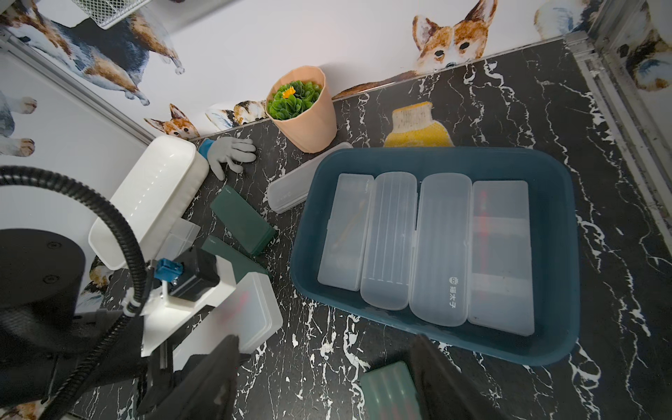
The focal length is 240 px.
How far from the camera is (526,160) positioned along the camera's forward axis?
1.049ft

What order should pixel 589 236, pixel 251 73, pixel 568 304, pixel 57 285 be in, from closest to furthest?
pixel 57 285 → pixel 568 304 → pixel 589 236 → pixel 251 73

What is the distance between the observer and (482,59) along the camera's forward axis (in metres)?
0.486

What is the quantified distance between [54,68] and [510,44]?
3.710ft

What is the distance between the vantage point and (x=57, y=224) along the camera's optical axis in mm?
613

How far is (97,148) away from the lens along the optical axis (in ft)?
2.323

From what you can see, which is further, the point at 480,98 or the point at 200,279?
the point at 480,98

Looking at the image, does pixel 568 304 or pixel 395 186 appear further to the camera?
pixel 395 186

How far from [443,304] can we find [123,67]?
0.900 meters

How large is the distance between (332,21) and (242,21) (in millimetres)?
194

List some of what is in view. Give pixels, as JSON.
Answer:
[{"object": "clear case", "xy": [302, 181]}]

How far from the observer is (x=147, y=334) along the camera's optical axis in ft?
0.669

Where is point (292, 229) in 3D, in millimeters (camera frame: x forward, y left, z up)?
(503, 73, -35)

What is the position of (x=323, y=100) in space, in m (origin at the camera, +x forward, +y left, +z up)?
(0.454, 0.005, 0.202)

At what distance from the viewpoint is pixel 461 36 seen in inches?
19.26

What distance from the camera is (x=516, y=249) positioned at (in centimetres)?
31.1

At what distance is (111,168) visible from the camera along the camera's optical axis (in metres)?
0.735

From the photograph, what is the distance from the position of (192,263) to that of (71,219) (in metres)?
0.740
